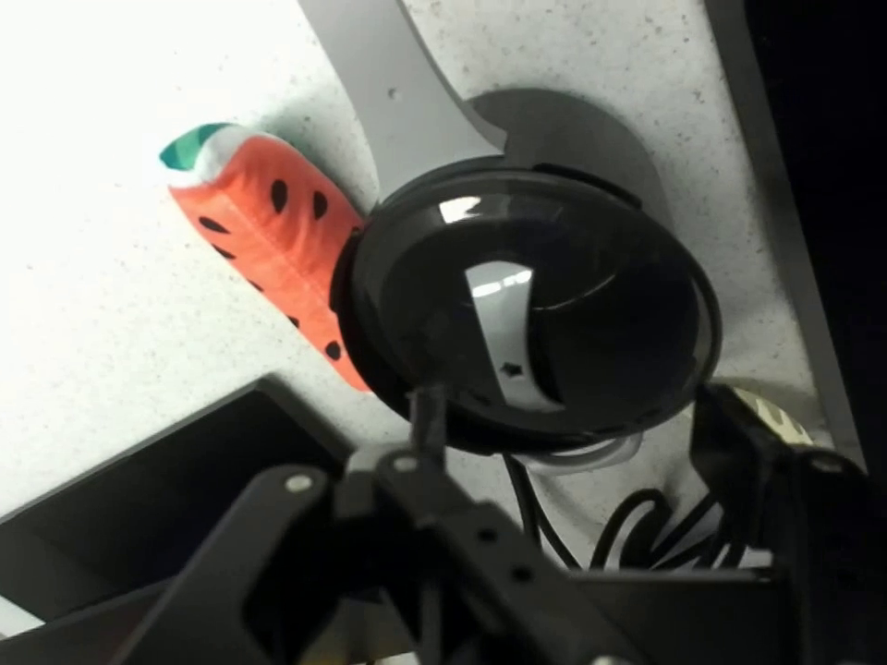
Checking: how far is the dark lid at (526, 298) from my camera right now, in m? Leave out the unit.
0.186

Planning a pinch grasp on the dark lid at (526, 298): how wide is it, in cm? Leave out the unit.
11.1

